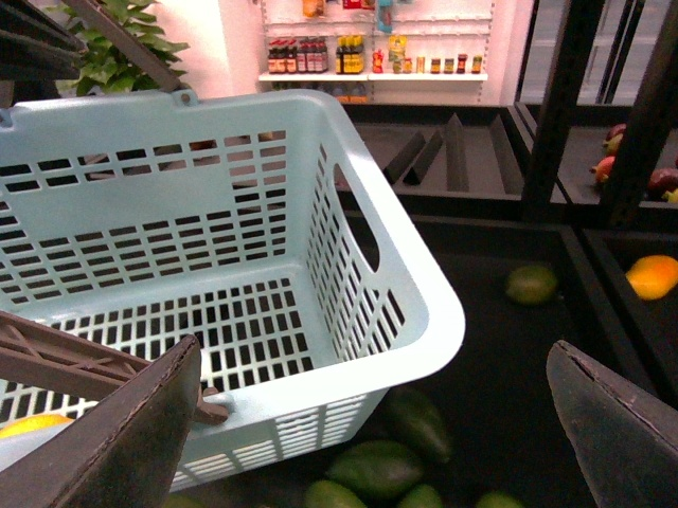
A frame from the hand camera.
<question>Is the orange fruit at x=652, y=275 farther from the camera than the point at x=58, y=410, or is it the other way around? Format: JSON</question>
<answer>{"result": "orange fruit at x=652, y=275"}</answer>
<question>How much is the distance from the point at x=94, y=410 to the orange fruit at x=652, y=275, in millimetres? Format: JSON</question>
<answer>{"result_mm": 843}</answer>
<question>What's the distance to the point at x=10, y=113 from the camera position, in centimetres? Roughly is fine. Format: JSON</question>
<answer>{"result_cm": 31}</answer>
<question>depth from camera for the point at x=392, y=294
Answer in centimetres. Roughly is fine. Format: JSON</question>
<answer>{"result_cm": 27}</answer>
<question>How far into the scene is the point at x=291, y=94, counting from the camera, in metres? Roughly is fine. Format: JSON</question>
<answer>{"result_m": 0.37}</answer>
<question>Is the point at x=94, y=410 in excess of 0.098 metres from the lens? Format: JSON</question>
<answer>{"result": false}</answer>
